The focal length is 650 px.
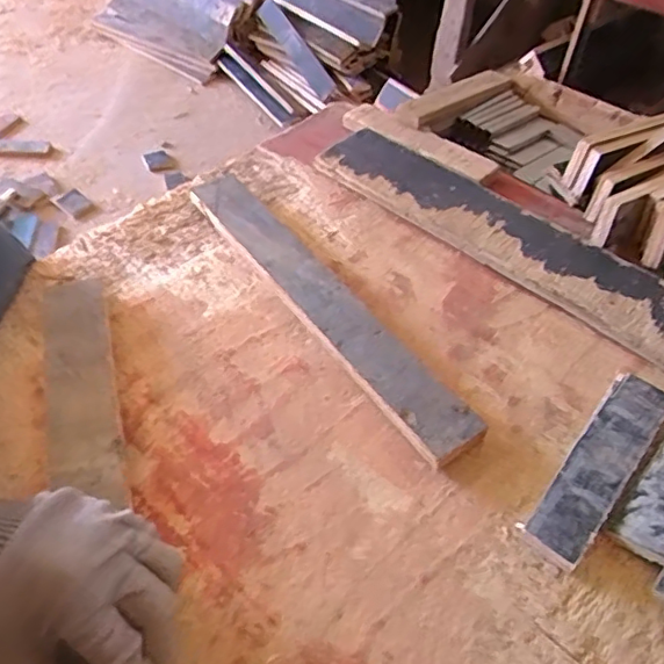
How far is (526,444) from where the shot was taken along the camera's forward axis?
0.47 m

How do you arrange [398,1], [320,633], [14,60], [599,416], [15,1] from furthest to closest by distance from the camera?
1. [15,1]
2. [14,60]
3. [398,1]
4. [599,416]
5. [320,633]

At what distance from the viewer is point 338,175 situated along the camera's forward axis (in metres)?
0.68

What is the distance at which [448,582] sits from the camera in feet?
1.34

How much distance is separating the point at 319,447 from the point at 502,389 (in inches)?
5.84

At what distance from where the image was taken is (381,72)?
5.672 ft

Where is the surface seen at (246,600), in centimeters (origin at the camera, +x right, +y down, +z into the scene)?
(-5.2, 16.5, 40.3)

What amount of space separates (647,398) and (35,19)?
234.0 centimetres

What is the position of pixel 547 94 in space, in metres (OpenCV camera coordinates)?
(0.261, -0.288, 0.779)

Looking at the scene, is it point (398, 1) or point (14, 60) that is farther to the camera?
point (14, 60)

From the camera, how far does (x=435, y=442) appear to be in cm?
45.8

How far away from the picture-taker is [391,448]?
1.546ft

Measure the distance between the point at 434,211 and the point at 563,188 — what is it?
139 millimetres

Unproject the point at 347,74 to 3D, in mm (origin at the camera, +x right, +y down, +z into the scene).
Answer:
(43, -698, 1751)

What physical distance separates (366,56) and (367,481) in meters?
1.51

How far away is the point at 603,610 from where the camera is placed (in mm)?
401

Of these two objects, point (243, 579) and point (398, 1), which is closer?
point (243, 579)

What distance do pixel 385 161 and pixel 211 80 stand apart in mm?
1403

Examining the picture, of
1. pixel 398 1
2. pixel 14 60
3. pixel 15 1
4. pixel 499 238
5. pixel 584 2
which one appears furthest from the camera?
pixel 15 1

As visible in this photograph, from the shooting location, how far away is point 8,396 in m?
0.50

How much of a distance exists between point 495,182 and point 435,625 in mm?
442

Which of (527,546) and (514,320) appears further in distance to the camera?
(514,320)

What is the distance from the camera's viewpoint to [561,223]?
627mm
